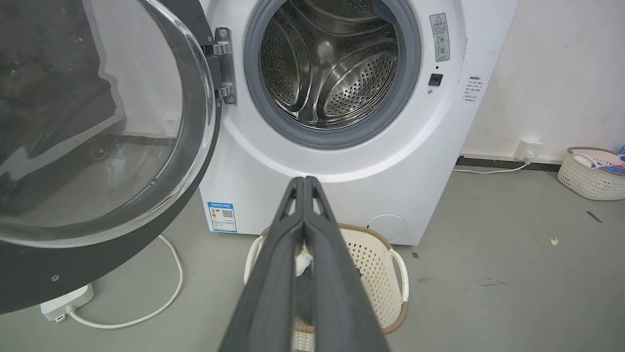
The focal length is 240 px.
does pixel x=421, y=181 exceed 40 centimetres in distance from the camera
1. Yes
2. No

1.

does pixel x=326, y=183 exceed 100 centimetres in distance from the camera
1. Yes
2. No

2.

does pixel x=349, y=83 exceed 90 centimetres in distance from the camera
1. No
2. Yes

1.

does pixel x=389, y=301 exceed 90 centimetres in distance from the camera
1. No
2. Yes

1.

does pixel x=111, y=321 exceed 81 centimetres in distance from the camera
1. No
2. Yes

1.

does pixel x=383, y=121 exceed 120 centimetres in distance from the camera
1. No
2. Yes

1.

